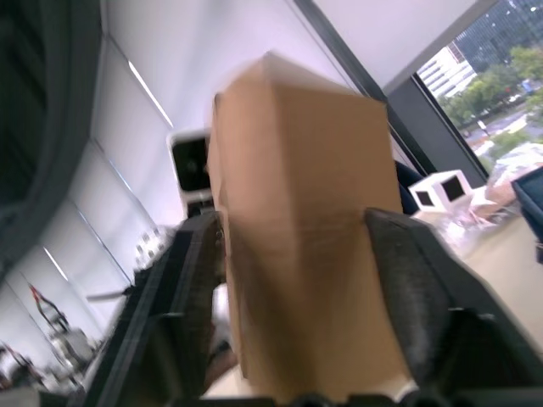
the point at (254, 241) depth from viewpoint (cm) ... 9.7
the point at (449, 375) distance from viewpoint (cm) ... 7.4
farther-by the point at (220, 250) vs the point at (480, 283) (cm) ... 2.6
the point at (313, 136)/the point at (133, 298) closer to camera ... point at (133, 298)
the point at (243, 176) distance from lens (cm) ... 10.0
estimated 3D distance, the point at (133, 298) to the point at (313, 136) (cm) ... 6.7
